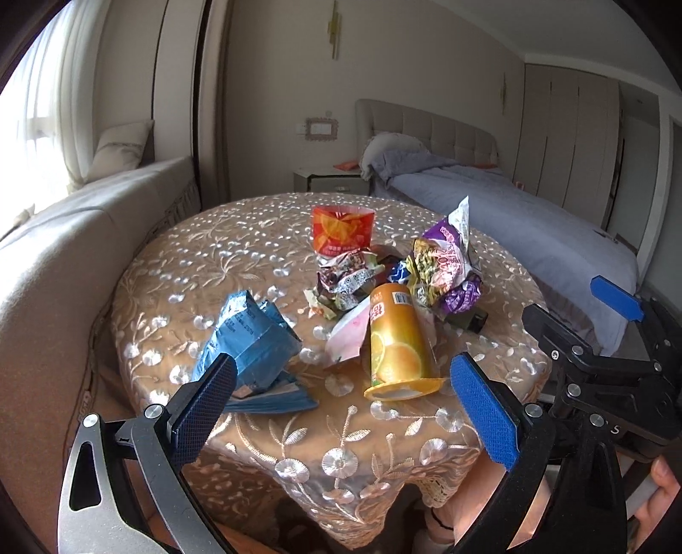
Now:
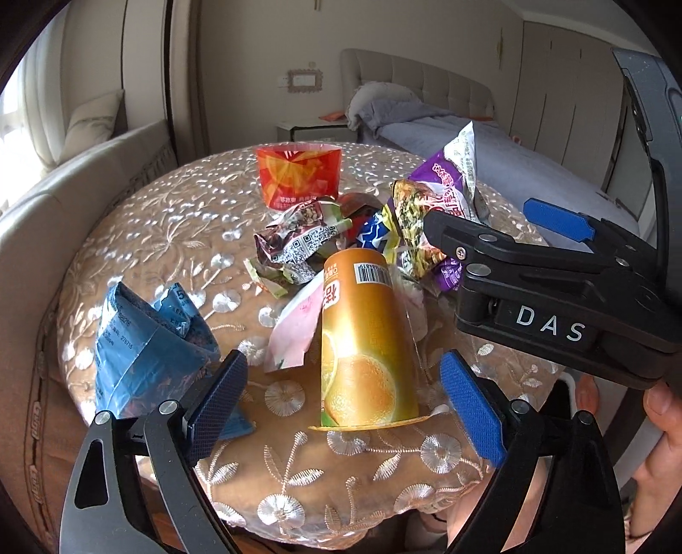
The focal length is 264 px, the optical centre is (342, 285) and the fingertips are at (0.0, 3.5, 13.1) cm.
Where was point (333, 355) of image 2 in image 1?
[382, 344]
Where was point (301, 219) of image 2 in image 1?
[351, 263]
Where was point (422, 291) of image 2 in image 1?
[432, 314]
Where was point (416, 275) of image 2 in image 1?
[428, 304]
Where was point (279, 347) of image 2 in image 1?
[335, 350]
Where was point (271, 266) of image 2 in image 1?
[325, 296]
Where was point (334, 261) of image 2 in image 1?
[379, 291]
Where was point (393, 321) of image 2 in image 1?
[418, 326]
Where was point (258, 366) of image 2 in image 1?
[317, 365]
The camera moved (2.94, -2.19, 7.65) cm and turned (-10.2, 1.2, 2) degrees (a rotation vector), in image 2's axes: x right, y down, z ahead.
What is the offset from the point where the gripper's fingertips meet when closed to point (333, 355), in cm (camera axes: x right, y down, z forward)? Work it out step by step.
Same point in image 1: (382, 344)
Lens distortion: small
Without the rotation = (382, 344) rotated by (10.2, -1.2, -2) degrees = (377, 295)
Parallax in y = 295 - 355 = -60 px
Pixels from centre = 295 - 285 = 10 px
Depth = (focal length * move down - pixels from centre * move ahead) / parallax = (264 * (-2.19) - 10 * 7.65) / (-60) = (-578.16 - 76.5) / (-60) = -654.66 / (-60) = 10.9 cm
Right of the camera = (x - centre x) * depth / focal length = (333 - 342) * 10.9 / 264 = -0.4 cm
Down from the camera = (y - centre y) * depth / focal length = (355 - 285) * 10.9 / 264 = 2.9 cm
Offset = (right, down, depth) - fingertips = (-0.4, 2.9, 10.9) - (0.0, 3.5, 13.1) = (-0.4, -0.6, -2.2) cm
Between the fingers? maybe
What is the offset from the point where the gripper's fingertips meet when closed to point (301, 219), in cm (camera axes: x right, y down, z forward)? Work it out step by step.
Same point in image 1: (351, 263)
Lens distortion: small
Without the rotation = (351, 263) rotated by (10.2, -1.2, -2) degrees = (344, 214)
Parallax in x = 344 - 301 = 43 px
Pixels from centre = 344 - 342 = 2 px
Depth = (focal length * move right - pixels from centre * move ahead) / parallax = (264 * 2.94 - 2 * 7.65) / 43 = (776.16 - 15.3) / 43 = 760.86 / 43 = 17.7 cm
Right of the camera = (x - centre x) * depth / focal length = (301 - 342) * 17.7 / 264 = -2.7 cm
Down from the camera = (y - centre y) * depth / focal length = (219 - 285) * 17.7 / 264 = -4.4 cm
Offset = (right, down, depth) - fingertips = (-2.7, -4.4, 17.7) - (0.0, 3.5, 13.1) = (-2.7, -7.9, 4.6) cm
Between the fingers? no
